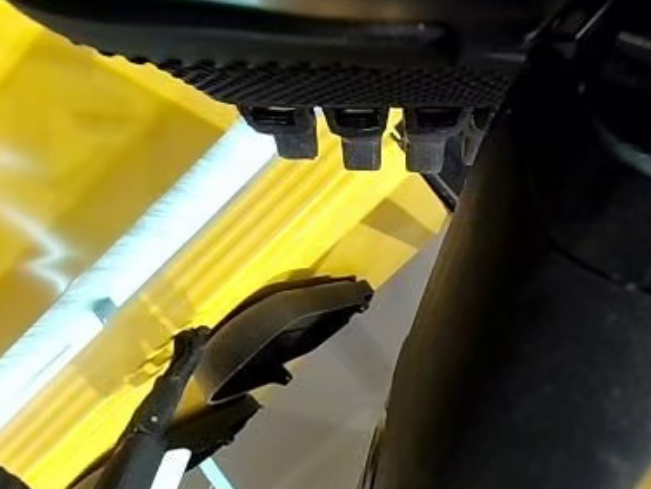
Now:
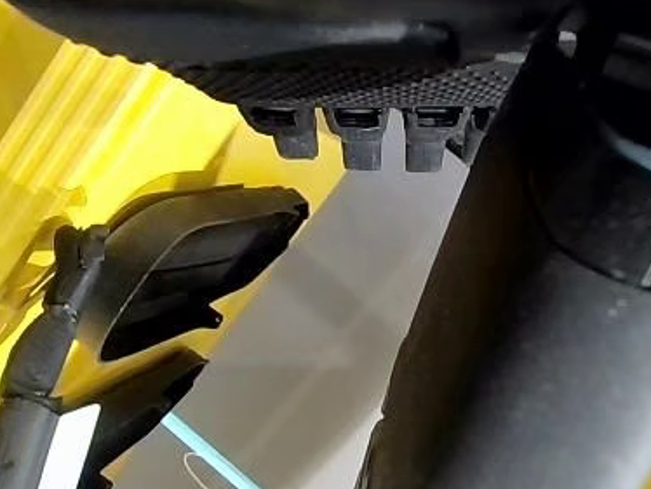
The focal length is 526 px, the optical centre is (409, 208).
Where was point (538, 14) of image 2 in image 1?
on the gripper
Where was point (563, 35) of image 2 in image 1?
on the gripper
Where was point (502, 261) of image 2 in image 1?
on the gripper
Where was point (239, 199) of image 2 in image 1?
[329, 294]
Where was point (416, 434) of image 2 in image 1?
on the gripper
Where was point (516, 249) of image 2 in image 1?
on the gripper
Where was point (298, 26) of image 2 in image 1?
on the gripper
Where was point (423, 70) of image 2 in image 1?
on the gripper
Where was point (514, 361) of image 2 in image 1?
on the gripper
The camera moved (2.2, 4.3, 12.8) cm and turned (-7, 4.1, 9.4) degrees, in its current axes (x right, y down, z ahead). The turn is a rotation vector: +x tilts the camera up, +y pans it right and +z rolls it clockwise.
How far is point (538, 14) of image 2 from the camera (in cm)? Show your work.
Match in image 1: it moves with the camera, so can't triangulate
Depth by eye ≈ 5.5 cm
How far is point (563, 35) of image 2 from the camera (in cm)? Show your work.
Match in image 1: it moves with the camera, so can't triangulate
Depth by eye ≈ 5.8 cm
